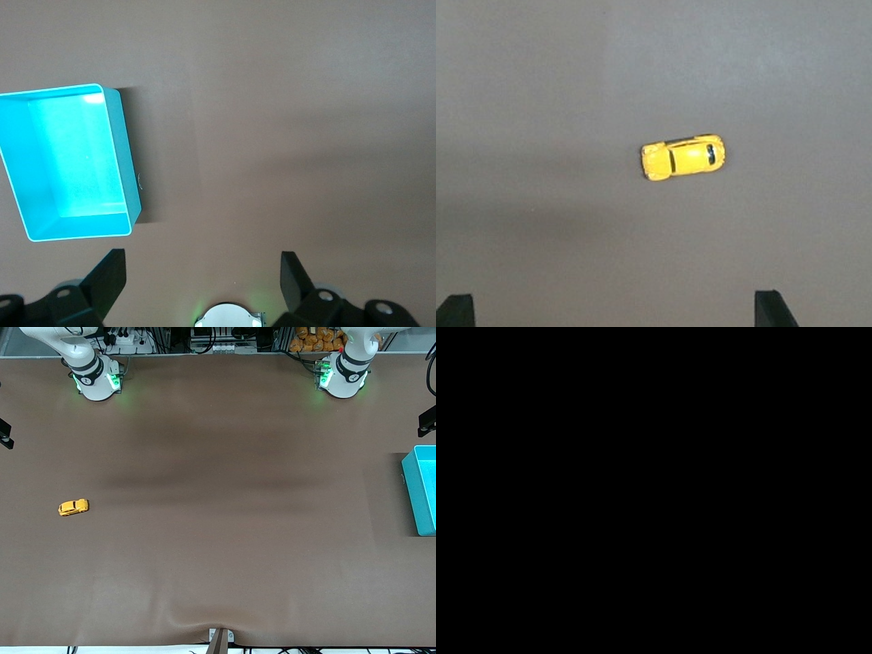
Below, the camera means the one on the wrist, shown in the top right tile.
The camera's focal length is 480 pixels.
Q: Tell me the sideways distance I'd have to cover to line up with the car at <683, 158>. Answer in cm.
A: 6.0 cm to the right
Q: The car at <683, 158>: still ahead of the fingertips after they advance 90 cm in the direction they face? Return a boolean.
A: False
